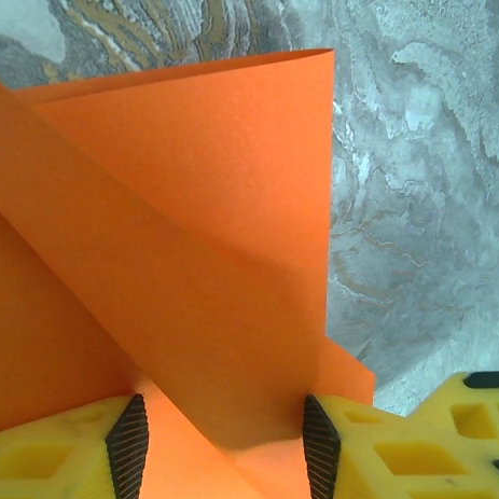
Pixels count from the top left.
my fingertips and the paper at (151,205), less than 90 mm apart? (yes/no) yes
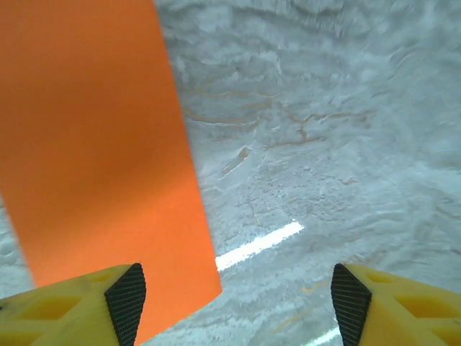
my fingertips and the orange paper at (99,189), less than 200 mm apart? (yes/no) yes
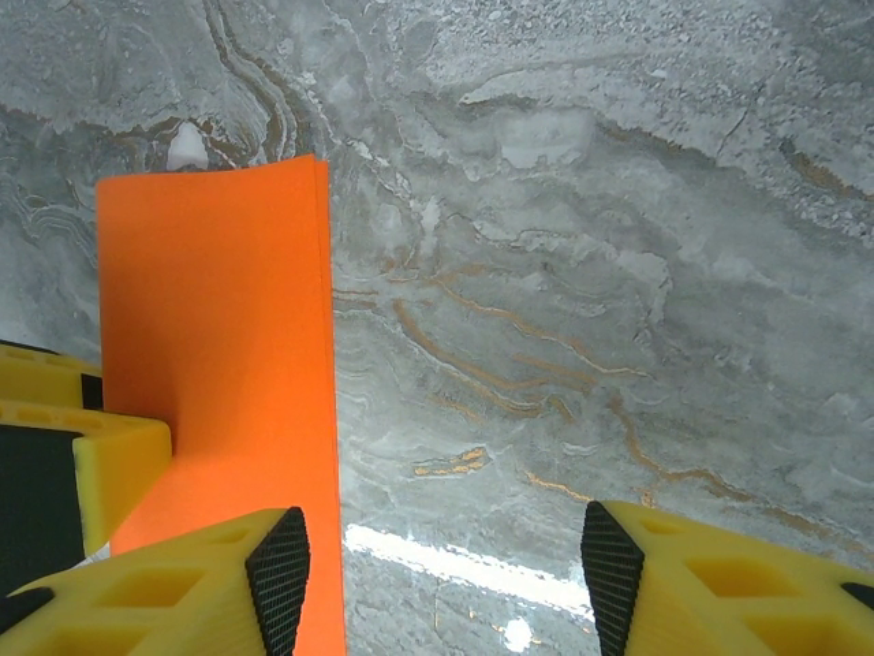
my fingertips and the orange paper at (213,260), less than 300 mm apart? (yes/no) yes
